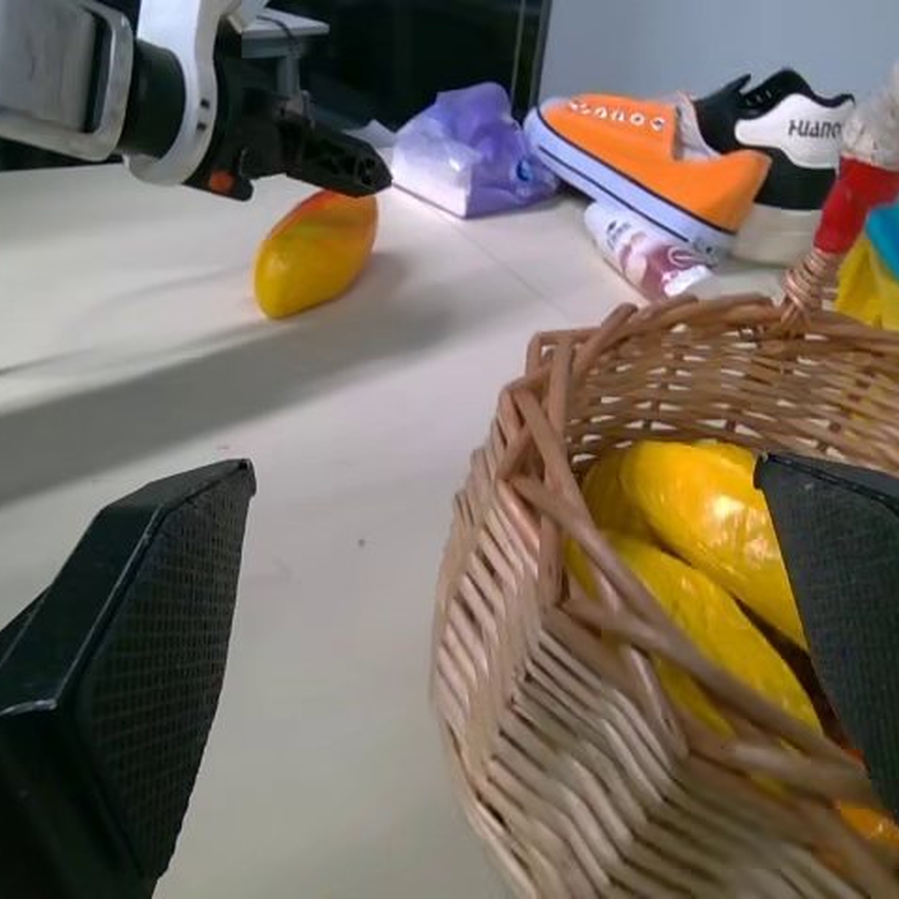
I'm curious how wide the mango is. [cm] Tell me briefly.
Answer:
Around 5.6 cm across.
From this vantage point, how far off is the mango? [cm] Tell me briefly.
Answer:
Estimated at 42.2 cm.
